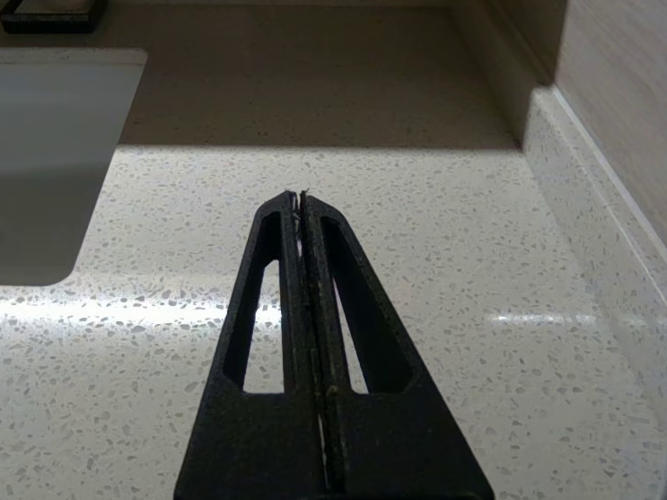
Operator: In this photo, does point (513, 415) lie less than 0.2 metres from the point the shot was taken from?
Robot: no
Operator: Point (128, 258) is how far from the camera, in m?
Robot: 0.35 metres
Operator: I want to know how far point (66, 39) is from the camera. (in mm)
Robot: 550 millimetres
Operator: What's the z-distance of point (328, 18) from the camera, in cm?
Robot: 61 centimetres
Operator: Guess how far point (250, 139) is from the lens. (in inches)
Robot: 18 inches
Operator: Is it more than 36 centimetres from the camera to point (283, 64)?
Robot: yes
